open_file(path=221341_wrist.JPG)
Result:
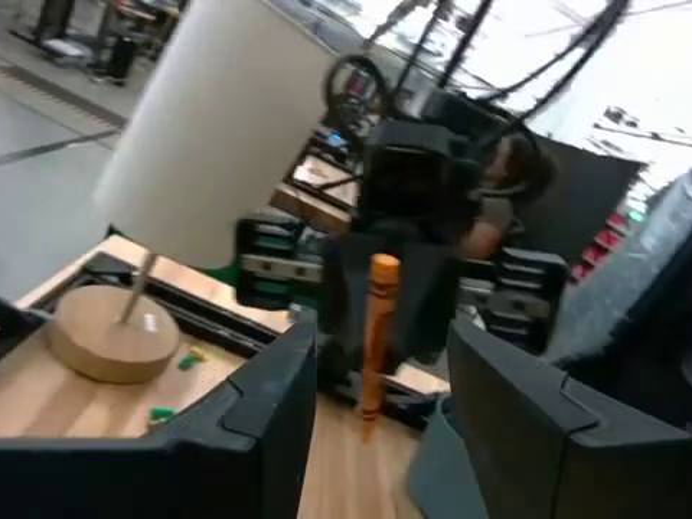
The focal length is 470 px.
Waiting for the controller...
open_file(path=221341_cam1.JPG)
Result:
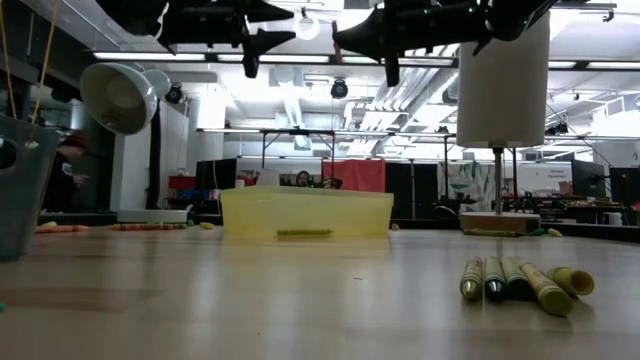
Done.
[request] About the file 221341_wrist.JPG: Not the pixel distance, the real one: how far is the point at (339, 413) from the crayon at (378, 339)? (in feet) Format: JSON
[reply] {"value_ft": 1.6}
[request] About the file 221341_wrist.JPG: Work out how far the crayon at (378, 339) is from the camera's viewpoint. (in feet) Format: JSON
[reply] {"value_ft": 0.6}
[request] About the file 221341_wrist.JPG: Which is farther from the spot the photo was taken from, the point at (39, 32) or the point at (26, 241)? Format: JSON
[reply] {"value": "point at (39, 32)"}
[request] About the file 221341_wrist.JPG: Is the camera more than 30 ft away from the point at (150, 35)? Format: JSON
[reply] {"value": false}
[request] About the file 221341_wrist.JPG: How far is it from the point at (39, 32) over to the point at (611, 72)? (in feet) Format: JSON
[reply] {"value_ft": 18.2}
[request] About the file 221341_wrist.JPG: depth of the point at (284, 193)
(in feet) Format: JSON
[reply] {"value_ft": 5.3}
